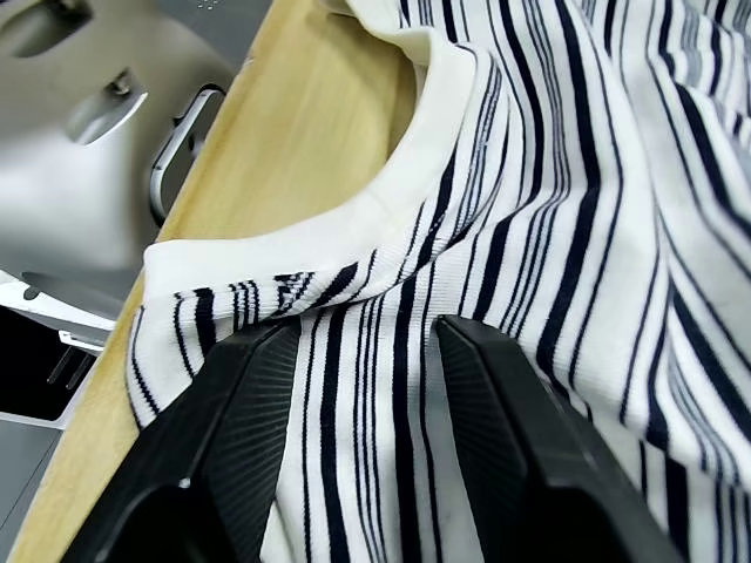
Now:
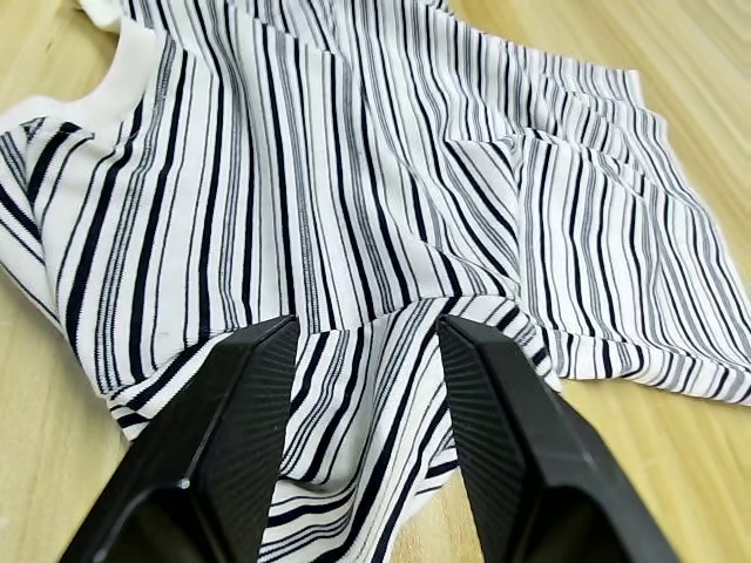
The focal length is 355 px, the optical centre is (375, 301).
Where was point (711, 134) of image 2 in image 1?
out of view
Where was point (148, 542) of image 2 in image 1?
on the gripper
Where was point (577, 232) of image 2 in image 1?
out of view
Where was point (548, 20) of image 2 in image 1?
out of view
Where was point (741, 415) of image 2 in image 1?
out of view
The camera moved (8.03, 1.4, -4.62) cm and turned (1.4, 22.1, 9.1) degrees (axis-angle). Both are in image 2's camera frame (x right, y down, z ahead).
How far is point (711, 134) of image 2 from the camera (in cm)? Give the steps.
Match in image 1: out of view, so can't triangulate
Depth by eye ≈ 36.4 cm
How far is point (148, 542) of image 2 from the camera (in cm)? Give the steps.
Match in image 1: it moves with the camera, so can't triangulate
Depth by eye ≈ 5.0 cm
